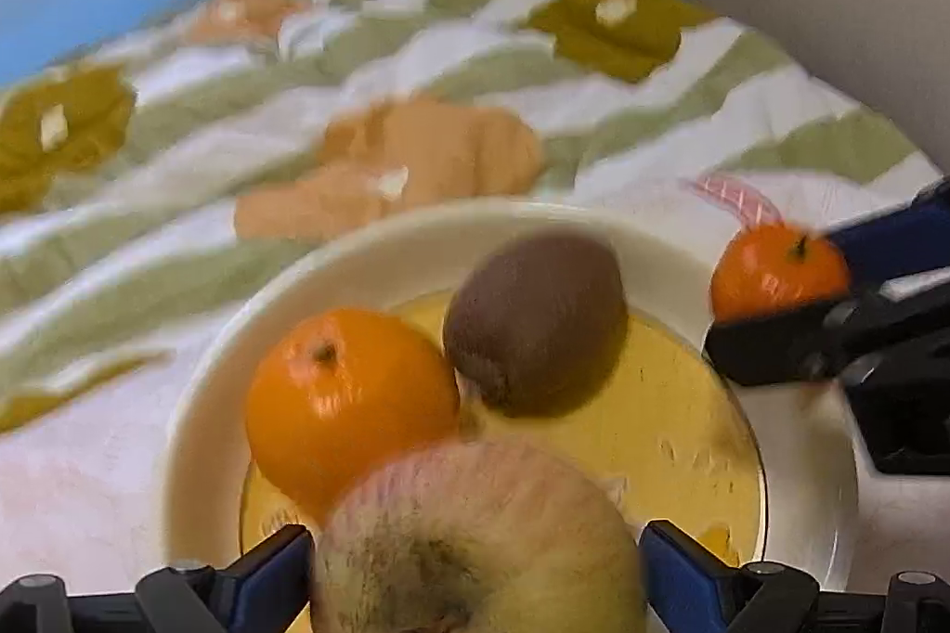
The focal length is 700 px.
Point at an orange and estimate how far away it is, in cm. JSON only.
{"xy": [357, 391], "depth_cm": 17.9}
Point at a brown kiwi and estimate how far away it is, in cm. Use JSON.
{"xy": [537, 324], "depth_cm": 20.3}
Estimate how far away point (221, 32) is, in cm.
81.4
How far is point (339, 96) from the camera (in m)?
0.665
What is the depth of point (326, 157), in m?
0.637
